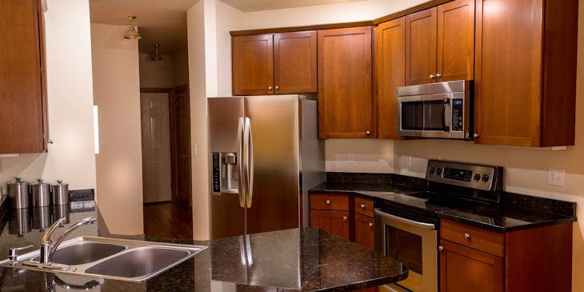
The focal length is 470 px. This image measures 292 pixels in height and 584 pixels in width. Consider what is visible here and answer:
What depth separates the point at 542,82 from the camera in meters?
2.68

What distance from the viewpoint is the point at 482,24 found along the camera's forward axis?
3045 millimetres

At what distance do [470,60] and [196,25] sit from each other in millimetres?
2608

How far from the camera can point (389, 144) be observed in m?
4.47

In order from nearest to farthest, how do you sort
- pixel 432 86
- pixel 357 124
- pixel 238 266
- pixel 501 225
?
1. pixel 238 266
2. pixel 501 225
3. pixel 432 86
4. pixel 357 124

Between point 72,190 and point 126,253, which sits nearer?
point 126,253

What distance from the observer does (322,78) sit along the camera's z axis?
4285mm

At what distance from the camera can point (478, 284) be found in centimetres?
279

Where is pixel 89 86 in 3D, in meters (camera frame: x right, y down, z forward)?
(-1.47, -0.43, 3.44)

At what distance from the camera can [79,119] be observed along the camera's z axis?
3.42 meters

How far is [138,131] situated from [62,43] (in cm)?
233

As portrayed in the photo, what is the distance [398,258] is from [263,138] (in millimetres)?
1471

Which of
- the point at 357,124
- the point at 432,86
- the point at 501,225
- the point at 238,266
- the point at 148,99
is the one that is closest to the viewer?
the point at 238,266

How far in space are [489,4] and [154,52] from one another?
5.80 m

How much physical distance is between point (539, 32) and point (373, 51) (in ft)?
5.43

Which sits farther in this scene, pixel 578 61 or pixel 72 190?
pixel 72 190

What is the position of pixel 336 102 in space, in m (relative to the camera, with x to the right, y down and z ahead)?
(0.40, -0.39, 4.25)

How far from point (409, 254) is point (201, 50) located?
2.62 m

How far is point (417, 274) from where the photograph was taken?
3.32 m

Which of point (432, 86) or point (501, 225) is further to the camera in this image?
point (432, 86)

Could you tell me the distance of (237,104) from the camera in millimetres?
4047

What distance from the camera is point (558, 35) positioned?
8.89ft

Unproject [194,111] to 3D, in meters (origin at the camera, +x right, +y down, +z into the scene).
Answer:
(-0.96, -0.34, 4.66)
